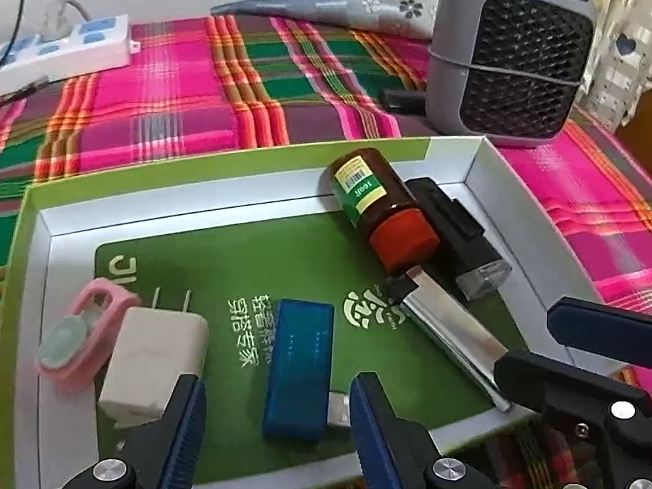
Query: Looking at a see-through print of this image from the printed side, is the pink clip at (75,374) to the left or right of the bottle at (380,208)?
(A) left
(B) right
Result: (A) left
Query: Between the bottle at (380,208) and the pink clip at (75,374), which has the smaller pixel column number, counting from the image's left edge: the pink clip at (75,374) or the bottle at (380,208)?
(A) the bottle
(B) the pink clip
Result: (B) the pink clip
